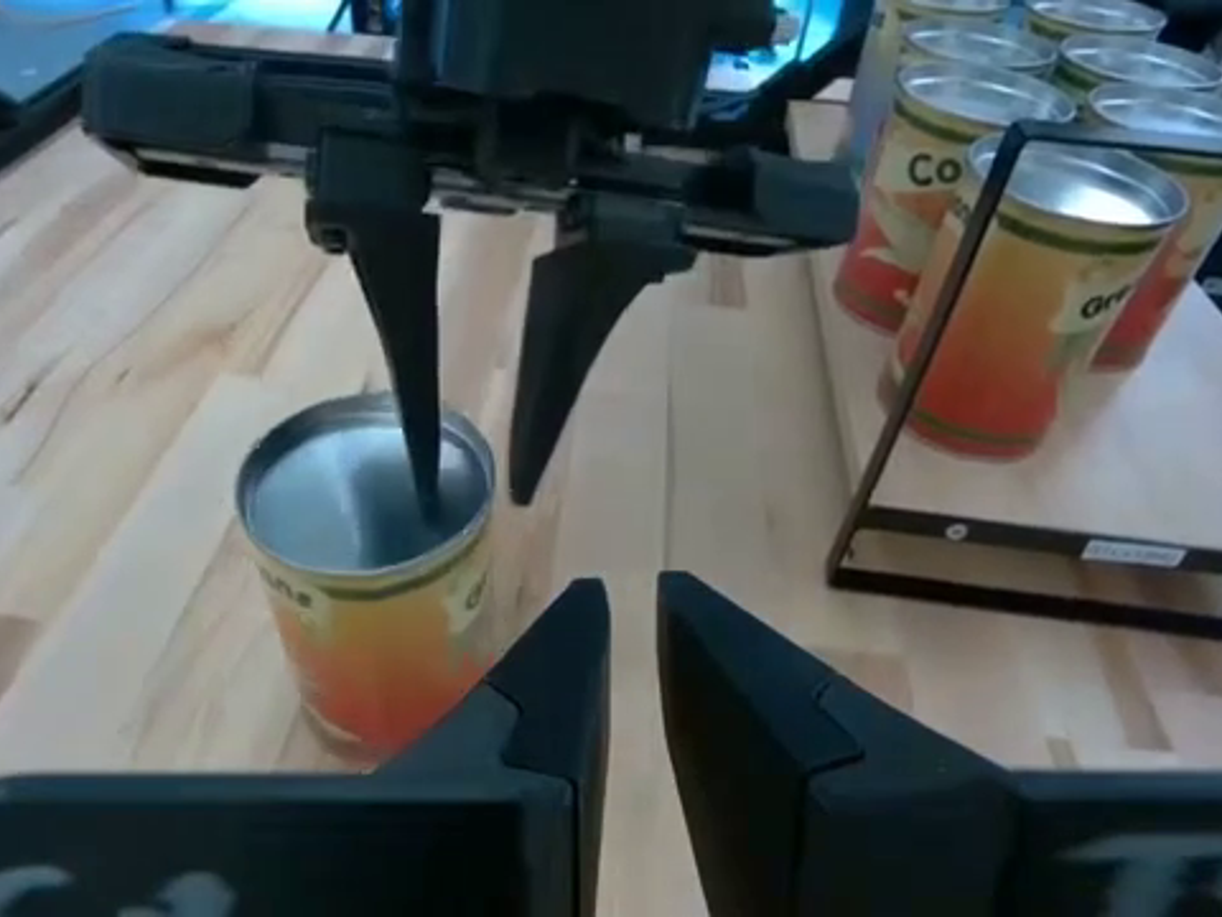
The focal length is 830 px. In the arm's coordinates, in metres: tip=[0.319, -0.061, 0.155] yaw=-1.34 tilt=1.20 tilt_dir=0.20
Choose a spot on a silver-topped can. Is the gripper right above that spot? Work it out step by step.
Silver-topped can: pixel (1101, 59)
Spot straight below the gripper: below the image
Offset right in the image: about 0.234 m
Offset up in the image: about 0.321 m
Image right, in the arm's axes = (cos(yaw), sin(yaw)) = (cos(-1.34), sin(-1.34)) = (0.229, -0.973)
Image up, in the arm's axes = (-sin(yaw), cos(yaw)) = (0.973, 0.229)
Move = offset right * image right + offset up * image up = 0.234 * (0.229, -0.973) + 0.321 * (0.973, 0.229) = (0.366, -0.154) m
Goal = tip + move = (0.319, -0.061) + (0.366, -0.154) = (0.685, -0.215) m
Length of the move = sqrt(0.366^2 + (-0.154)^2) = 0.397 m
Lined up (within 0.02 m)? 0.397 >= 0.02, so no
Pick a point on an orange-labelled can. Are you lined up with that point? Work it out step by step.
Orange-labelled can: pixel (1090, 207)
Spot straight below the gripper: below the image
Offset right in the image: about 0.156 m
Offset up in the image: about 0.172 m
Image right, in the arm's axes = (cos(yaw), sin(yaw)) = (cos(-1.34), sin(-1.34)) = (0.229, -0.973)
Image up, in the arm's axes = (-sin(yaw), cos(yaw)) = (0.973, 0.229)
Move = offset right * image right + offset up * image up = 0.156 * (0.229, -0.973) + 0.172 * (0.973, 0.229) = (0.203, -0.112) m
Goal = tip + move = (0.319, -0.061) + (0.203, -0.112) = (0.522, -0.173) m
Length of the move = sqrt(0.203^2 + (-0.112)^2) = 0.232 m
Lined up (within 0.02 m)? 0.232 >= 0.02, so no
